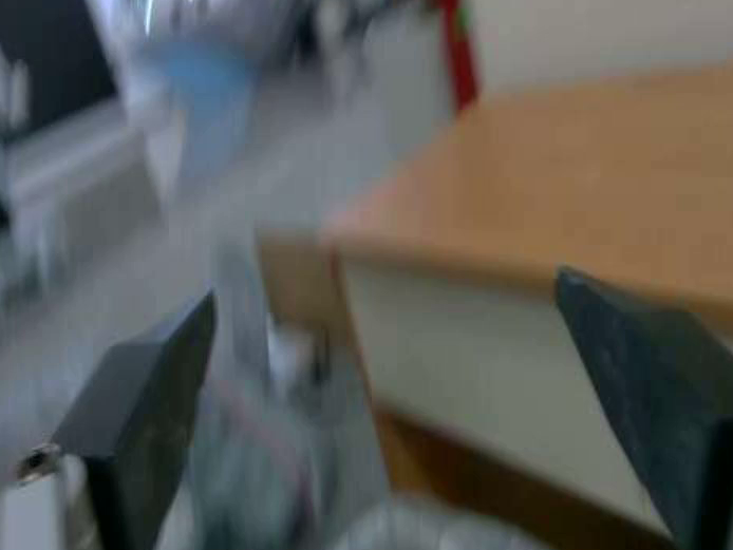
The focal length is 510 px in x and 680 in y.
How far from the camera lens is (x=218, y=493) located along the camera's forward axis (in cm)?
87.9

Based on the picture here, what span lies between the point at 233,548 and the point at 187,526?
3.81 inches

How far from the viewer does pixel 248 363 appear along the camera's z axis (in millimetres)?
1174

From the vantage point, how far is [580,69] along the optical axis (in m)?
0.639

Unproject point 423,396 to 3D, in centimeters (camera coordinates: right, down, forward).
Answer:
(5.6, 9.1, 52.3)

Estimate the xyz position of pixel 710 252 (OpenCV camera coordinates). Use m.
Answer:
(0.218, -0.011, 0.331)

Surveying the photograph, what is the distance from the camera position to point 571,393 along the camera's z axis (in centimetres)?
39.4

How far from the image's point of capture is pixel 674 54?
568mm

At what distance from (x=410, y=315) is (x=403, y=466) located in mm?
190

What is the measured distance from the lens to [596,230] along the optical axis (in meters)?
0.403

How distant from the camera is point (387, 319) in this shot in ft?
1.708

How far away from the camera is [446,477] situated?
0.679 meters

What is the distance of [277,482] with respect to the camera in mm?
883

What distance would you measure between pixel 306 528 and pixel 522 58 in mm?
630

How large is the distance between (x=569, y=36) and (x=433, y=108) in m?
0.524

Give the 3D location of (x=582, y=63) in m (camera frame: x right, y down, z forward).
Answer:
(0.265, -0.195, 0.634)
